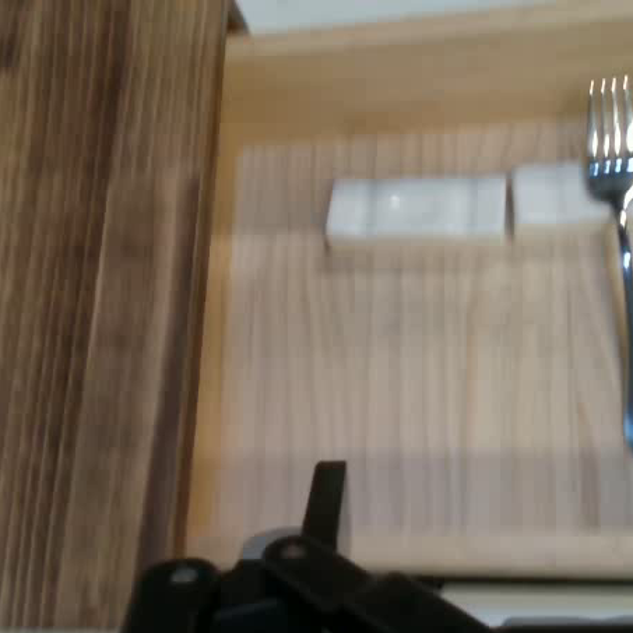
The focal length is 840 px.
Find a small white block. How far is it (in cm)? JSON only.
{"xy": [440, 210], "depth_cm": 48.7}
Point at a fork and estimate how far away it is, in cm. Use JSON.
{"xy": [611, 164], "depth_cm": 47.0}
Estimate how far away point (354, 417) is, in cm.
47.9
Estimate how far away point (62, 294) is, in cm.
40.9
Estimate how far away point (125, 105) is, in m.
0.44
